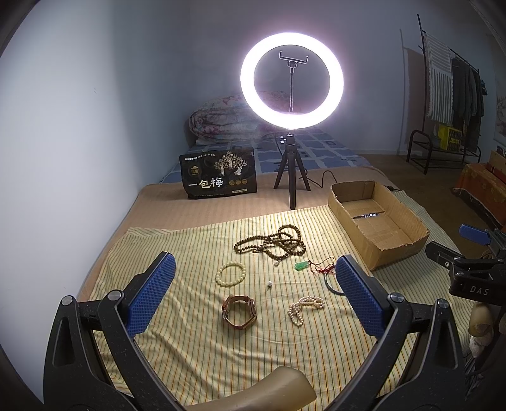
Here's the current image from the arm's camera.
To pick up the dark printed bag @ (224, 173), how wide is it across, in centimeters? 14.5
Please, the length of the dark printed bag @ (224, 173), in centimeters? 23.3
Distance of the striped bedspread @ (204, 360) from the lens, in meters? 0.213
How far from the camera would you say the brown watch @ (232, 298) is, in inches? 11.7
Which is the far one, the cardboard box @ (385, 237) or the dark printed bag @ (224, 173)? dark printed bag
